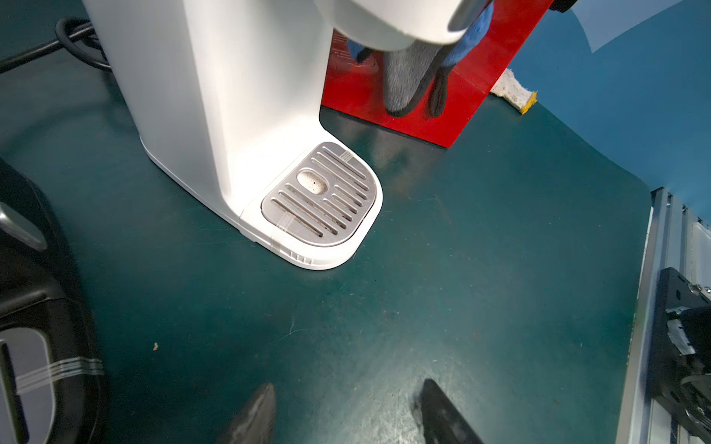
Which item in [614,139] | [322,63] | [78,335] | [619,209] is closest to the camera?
[78,335]

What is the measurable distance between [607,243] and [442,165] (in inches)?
8.98

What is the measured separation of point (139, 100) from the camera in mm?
147

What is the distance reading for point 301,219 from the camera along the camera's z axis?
18.8 cm

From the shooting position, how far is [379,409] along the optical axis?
16.7 cm

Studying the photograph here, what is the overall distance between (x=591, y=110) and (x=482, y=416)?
1.480 ft

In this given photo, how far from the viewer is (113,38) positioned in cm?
12.2

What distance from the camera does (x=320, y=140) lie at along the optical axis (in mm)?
224

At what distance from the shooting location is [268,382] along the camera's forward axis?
0.506ft

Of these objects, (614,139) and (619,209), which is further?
(614,139)

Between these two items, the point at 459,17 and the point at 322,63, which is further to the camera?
the point at 322,63

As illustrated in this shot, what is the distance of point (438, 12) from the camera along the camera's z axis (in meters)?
0.08

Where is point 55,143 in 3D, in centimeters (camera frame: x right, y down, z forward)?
(-21.3, -5.3, 17.6)

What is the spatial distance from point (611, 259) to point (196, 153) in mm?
433

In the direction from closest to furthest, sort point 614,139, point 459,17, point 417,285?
point 459,17 → point 417,285 → point 614,139

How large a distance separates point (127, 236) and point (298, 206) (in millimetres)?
113

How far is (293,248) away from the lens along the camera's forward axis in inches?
7.01

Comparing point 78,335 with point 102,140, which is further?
point 102,140

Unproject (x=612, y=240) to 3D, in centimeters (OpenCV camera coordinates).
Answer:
(31.8, 2.1, 32.7)

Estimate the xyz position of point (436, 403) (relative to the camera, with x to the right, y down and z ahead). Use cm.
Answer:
(2.5, 5.2, 7.8)

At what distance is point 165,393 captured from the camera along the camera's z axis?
0.14 meters

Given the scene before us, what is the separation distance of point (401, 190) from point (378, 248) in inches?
2.64

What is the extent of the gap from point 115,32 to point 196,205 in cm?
10.0
